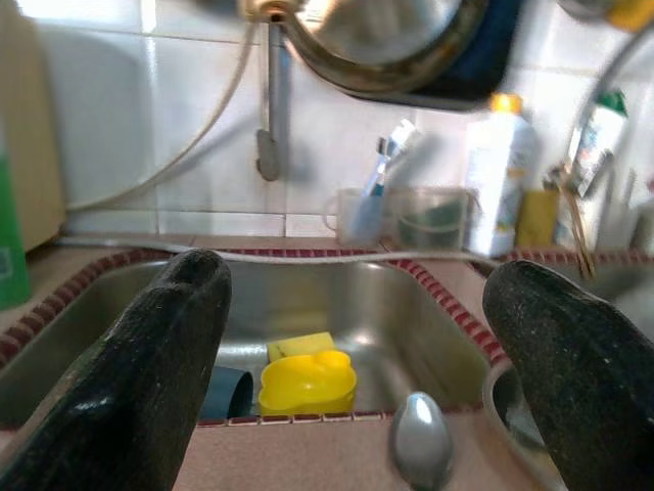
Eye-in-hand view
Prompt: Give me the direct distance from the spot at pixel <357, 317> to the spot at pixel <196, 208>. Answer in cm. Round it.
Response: 29 cm

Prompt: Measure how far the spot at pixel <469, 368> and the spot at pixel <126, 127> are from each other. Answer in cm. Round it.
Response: 53 cm

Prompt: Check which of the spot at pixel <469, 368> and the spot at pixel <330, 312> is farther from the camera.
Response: the spot at pixel <330, 312>

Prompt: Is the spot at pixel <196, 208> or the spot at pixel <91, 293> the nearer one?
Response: the spot at pixel <91, 293>

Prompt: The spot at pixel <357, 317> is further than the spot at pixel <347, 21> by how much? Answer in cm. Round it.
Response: 9 cm

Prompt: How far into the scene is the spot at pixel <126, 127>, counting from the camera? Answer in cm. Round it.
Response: 57 cm

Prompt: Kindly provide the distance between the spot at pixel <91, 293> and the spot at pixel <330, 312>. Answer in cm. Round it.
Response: 31 cm

